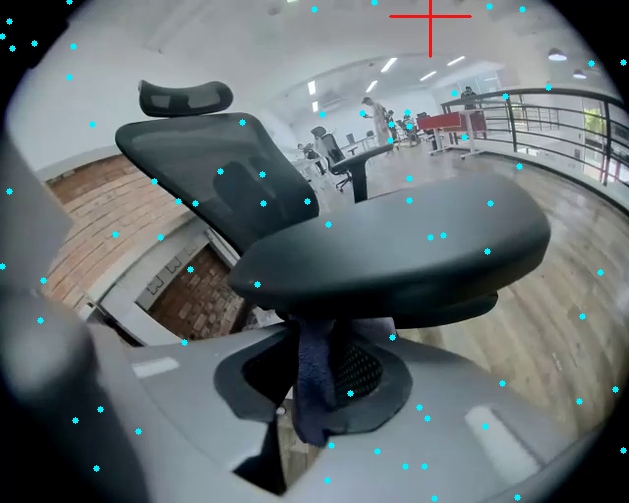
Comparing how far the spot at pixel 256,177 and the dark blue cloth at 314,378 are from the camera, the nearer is the dark blue cloth at 314,378.
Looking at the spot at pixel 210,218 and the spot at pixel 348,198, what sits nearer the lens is the spot at pixel 210,218.
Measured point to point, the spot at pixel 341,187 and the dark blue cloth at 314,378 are 2.9 m apart.
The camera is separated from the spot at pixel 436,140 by 2.1 m.
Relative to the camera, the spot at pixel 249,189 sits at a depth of 0.3 m.
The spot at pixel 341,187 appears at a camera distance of 2.6 m.
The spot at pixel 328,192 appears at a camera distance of 2.9 m.
